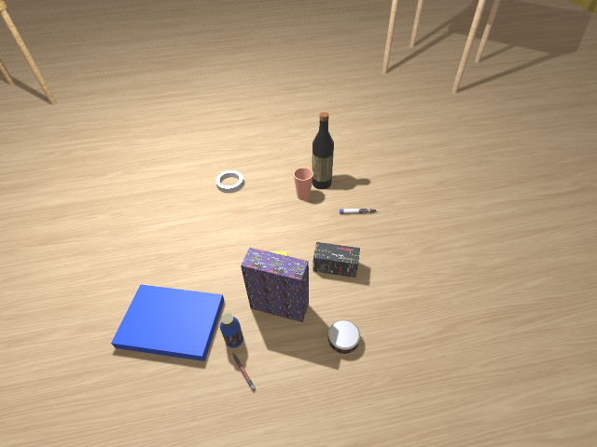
(1) Length of the straight line joining the box located at column 276, row 283 and the bottle located at column 323, row 155?
Solution: 549 millimeters or so.
(2) Which of these two is further from the camera: the bottle located at column 323, row 155, the box located at column 276, row 283?
Solution: The bottle is the more distant one.
(3) Depth of point column 342, row 345 from the viewer?
Solution: Close to 993 millimeters.
(4) Which is further into the scene, point column 585, row 101 or point column 321, row 271?
Solution: Point column 585, row 101 is further.
(5) If you stretched a string from point column 510, row 270 straight to point column 320, row 285, how long would it be?
Solution: roughly 595 millimeters
(6) What distance is point column 595, row 207 from the camera at?
Solution: I'd say 1353 millimeters.
(7) distance from camera to point column 320, row 285?
Solution: 1159 millimeters from the camera.
(8) How far away from the viewer does point column 299, row 21 sit?
Solution: Depth: 2532 millimeters.
